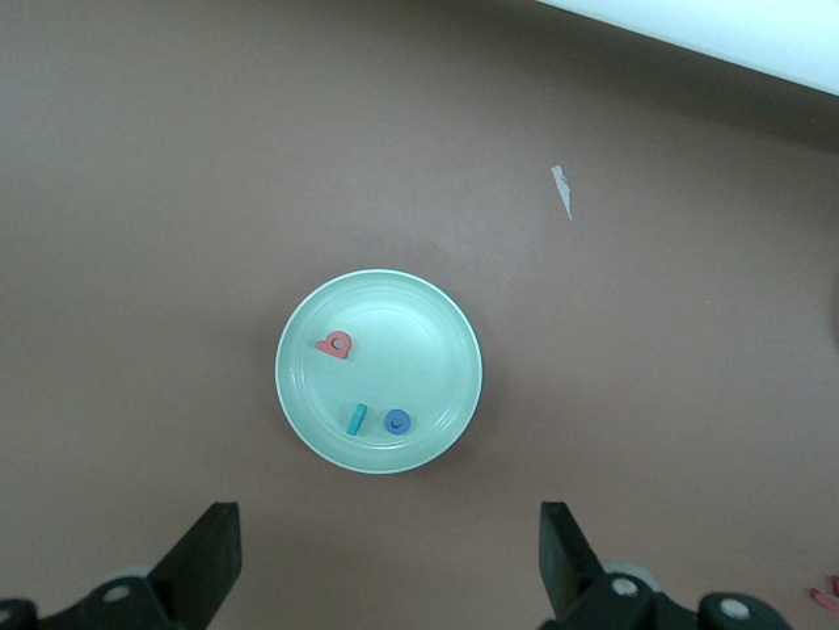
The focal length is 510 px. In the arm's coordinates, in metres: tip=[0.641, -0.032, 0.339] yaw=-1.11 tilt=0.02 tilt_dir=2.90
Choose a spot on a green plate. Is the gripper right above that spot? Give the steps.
Green plate: at (412, 361)
Where the gripper would land: (419, 346)
Gap right in the image ≈ -0.007 m
Gap up in the image ≈ -0.014 m
Image right, in the arm's axes = (cos(yaw), sin(yaw)) = (cos(-1.11), sin(-1.11)) = (0.445, -0.896)
Image up, in the arm's axes = (-sin(yaw), cos(yaw)) = (0.896, 0.445)
Move = gap right × image right + gap up × image up = -0.007 × (0.445, -0.896) + (-0.014) × (0.896, 0.445) = (-0.016, 0.000) m
New position = tip + move = (0.641, -0.032) + (-0.016, 0.000) = (0.625, -0.032) m
Length of the move = √((-0.016)² + 0.000²) = 0.016 m
Lined up (within 0.02 m)? 0.016 < 0.02, so yes
